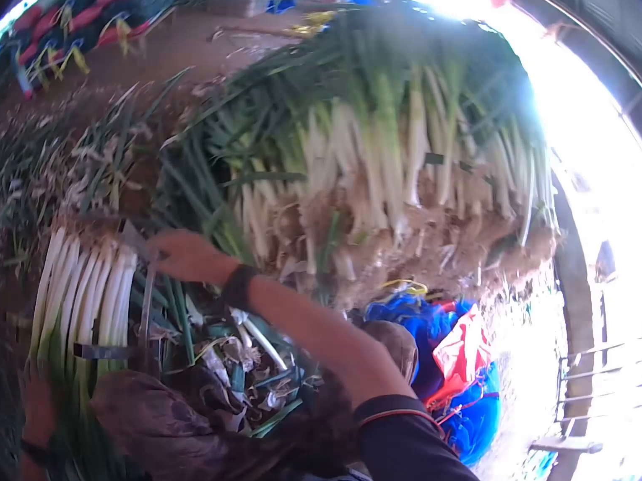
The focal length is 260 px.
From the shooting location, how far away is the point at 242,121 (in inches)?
31.15

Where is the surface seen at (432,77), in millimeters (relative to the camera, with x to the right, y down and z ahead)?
(328, -485, 600)

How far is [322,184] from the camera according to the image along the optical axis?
64.2 centimetres

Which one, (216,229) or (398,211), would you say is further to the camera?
(216,229)

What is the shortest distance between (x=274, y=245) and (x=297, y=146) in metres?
0.30

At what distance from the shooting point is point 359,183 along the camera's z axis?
642mm

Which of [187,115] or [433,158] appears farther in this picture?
[187,115]

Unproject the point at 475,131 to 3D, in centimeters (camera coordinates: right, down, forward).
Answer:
(44.2, -31.5, 59.5)

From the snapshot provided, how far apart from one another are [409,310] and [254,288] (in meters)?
0.67

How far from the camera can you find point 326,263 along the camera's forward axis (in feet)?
2.20

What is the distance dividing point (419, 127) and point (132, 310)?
3.106 ft

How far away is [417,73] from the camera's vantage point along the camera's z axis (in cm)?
58.7

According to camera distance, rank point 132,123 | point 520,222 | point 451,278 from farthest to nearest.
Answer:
point 132,123 > point 451,278 > point 520,222

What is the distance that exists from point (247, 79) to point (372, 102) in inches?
22.51

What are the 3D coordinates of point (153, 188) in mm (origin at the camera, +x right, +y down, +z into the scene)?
(-649, -202, 833)

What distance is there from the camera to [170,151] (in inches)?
34.34

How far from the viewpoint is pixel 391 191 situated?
0.60m

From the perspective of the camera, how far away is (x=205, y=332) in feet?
2.37

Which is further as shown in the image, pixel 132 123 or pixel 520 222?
pixel 132 123

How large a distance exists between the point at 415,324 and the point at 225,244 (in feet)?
2.20

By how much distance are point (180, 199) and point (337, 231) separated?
579 millimetres

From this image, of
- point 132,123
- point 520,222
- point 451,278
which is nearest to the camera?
point 520,222

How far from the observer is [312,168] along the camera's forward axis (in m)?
0.69
